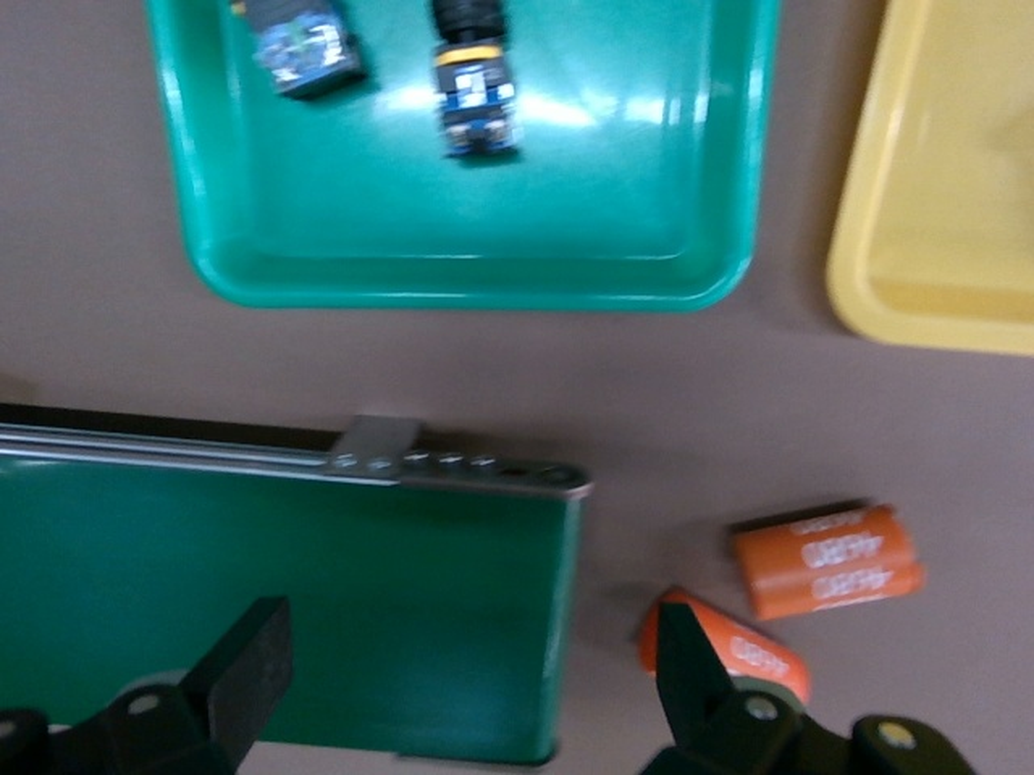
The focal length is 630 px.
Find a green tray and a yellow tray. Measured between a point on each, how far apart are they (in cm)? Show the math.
Green tray: at (325, 202), depth ≈ 29.5 cm
Yellow tray: at (931, 262), depth ≈ 29.4 cm
Difference across the image ≈ 28.9 cm
Depth difference = 29.5 - 29.4 = 0.1 cm
Straight-line distance = sqrt(difference across the image^2 + depth difference^2) = sqrt(28.9^2 + 0.1^2) = 28.9 cm
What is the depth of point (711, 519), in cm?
34.1
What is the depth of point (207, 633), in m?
0.29
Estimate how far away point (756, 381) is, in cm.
31.5
